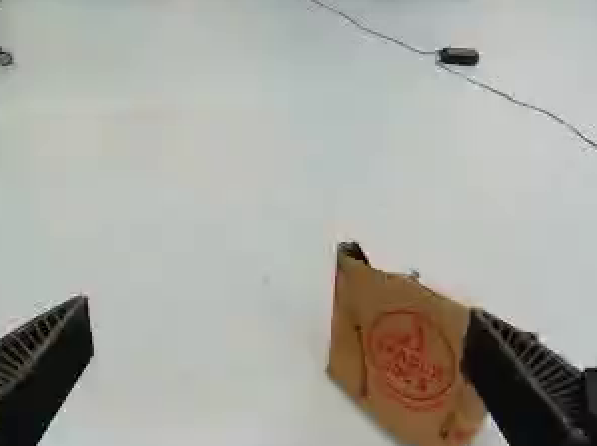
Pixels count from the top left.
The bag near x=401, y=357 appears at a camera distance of 94 centimetres.
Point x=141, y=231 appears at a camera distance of 137 centimetres.
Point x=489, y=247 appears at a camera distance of 142 centimetres.
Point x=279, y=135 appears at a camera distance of 180 centimetres.
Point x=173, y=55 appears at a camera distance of 227 centimetres.
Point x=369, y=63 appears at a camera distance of 230 centimetres.
